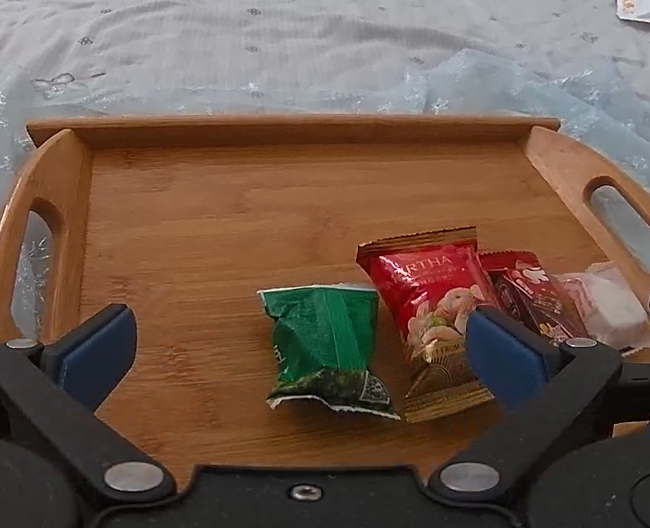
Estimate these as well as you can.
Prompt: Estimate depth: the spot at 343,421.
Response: 228 mm

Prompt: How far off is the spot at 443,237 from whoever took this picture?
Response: 268 mm

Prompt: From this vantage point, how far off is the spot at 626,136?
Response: 427 mm

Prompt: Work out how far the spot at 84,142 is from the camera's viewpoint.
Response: 322 mm

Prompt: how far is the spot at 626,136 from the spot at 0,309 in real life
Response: 460 mm

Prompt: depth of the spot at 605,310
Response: 269 mm

